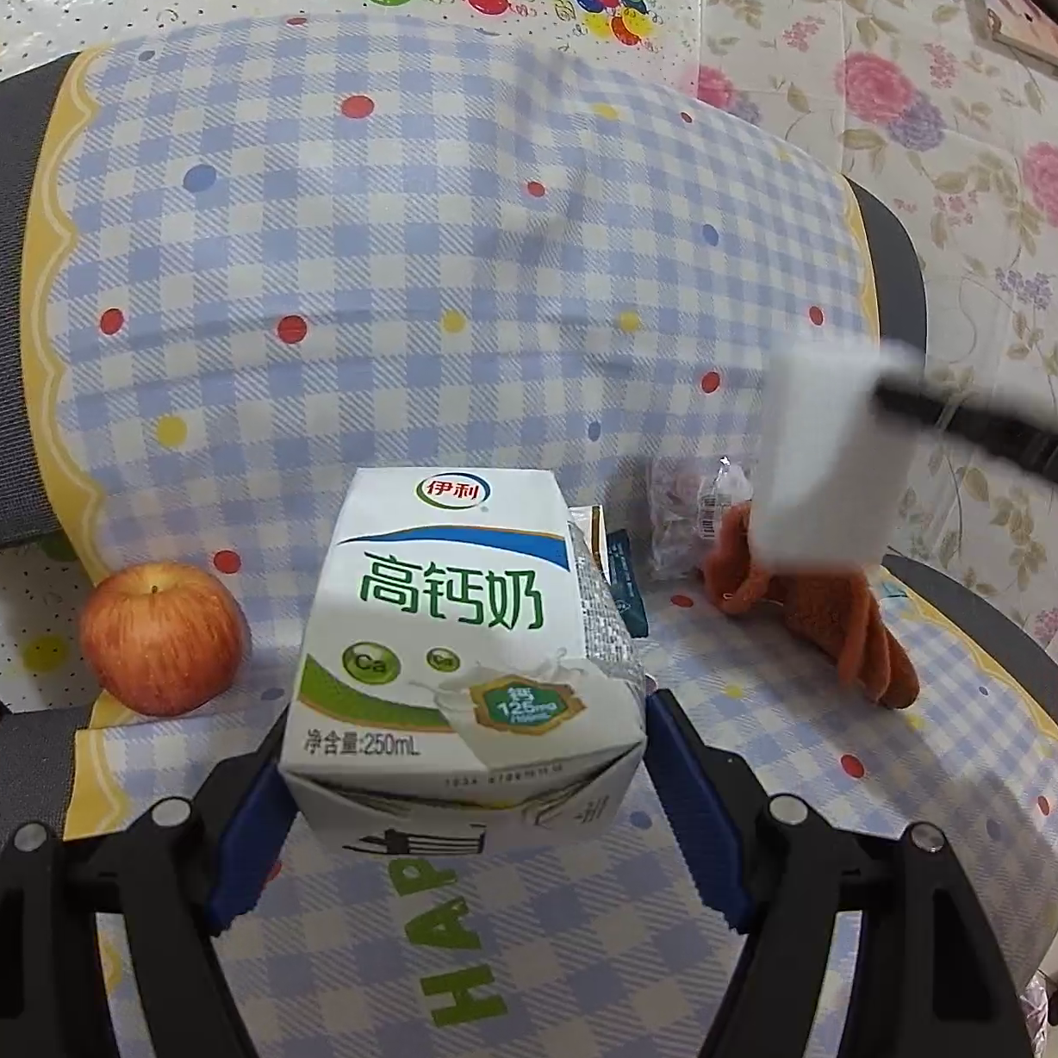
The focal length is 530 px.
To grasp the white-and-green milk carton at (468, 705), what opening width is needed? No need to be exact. The span of the white-and-green milk carton at (468, 705) from edge to edge is 7 centimeters.
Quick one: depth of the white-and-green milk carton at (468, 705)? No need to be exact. The camera sees the white-and-green milk carton at (468, 705) at a depth of 10 centimeters.
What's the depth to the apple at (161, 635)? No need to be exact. The z-distance from the camera to the apple at (161, 635) is 20 centimeters.
